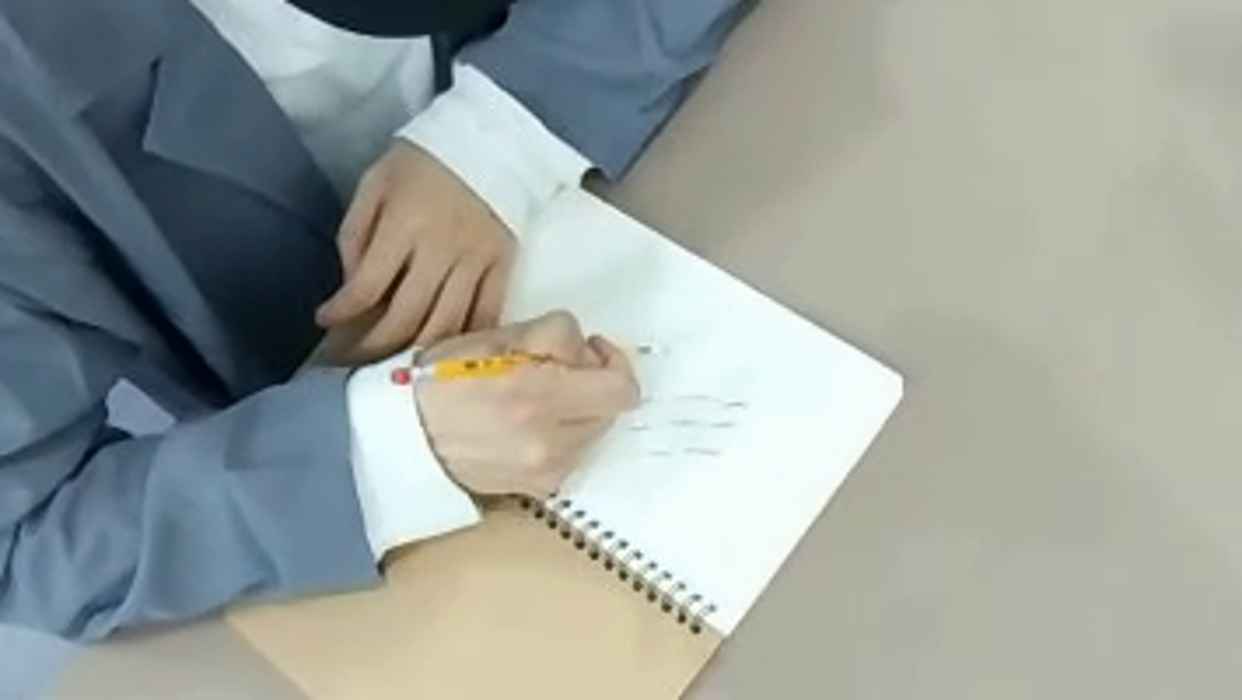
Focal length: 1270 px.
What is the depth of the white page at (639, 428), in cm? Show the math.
Physical span ≈ 13.1 cm
Opposite edges: (582, 510), (740, 283)
Span in the image = √((740 − 582)² + (510 − 283)²) = 277 px
Distance from the camera = focal length × physical span ÷ span in the image = 1270 × 13.1 ÷ 277 = 60.1 cm
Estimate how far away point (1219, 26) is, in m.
0.58
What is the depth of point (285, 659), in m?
0.59
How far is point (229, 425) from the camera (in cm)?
56.3
